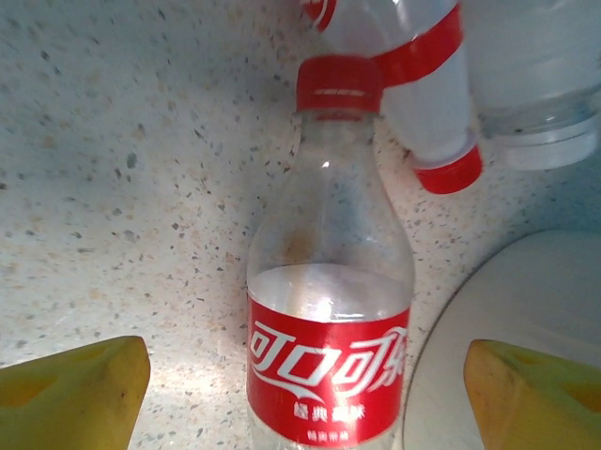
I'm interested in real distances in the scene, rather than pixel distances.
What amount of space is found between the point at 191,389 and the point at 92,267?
0.07m

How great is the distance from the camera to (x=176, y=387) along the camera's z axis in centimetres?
15.8

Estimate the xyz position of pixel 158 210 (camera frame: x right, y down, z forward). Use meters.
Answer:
(-0.055, -0.005, 0.142)

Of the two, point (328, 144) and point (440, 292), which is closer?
point (328, 144)

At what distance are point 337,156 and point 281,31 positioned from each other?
6.0 cm

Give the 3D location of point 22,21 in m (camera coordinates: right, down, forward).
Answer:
(-0.088, -0.065, 0.115)

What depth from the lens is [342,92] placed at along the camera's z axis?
0.12m

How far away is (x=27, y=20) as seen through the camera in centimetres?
11.6

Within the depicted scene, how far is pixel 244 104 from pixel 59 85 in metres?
0.06

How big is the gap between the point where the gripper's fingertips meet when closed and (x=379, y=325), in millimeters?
33

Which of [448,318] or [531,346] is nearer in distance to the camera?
[531,346]

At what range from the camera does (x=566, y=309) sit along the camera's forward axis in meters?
0.17

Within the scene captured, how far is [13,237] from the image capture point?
4.91 inches

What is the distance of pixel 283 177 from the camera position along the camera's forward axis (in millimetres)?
160

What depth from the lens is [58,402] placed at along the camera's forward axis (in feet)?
0.20

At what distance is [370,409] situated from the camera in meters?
0.12

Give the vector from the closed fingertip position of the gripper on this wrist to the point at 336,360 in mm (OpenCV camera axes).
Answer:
(10, 8, 21)

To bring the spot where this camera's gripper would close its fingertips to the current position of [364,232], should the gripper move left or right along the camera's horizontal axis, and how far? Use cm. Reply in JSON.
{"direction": "right", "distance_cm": 2.1}

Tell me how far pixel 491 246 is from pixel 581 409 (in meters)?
0.17

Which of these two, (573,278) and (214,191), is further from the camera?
(573,278)

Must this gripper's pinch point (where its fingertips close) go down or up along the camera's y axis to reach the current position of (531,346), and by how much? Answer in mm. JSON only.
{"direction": "down", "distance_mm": 21}

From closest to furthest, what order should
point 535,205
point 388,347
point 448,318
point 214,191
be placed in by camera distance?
point 388,347 < point 214,191 < point 448,318 < point 535,205

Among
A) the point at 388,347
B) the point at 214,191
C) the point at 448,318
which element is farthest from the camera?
the point at 448,318

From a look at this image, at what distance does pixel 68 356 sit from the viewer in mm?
78

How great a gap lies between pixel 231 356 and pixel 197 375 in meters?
0.02

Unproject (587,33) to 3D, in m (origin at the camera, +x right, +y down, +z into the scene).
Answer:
(0.104, -0.069, 0.132)

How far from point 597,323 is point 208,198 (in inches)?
6.73
